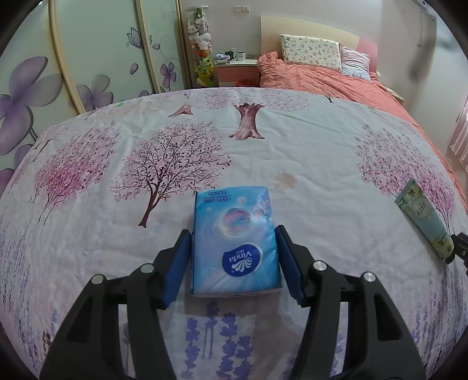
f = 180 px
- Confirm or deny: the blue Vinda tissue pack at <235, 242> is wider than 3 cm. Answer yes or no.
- Yes.
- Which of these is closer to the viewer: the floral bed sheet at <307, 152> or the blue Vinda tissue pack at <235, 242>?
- The blue Vinda tissue pack is nearer.
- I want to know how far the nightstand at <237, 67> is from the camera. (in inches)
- I'd estimate 57.6 in.
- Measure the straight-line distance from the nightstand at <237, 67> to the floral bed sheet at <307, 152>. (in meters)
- Looks like 1.737 m.
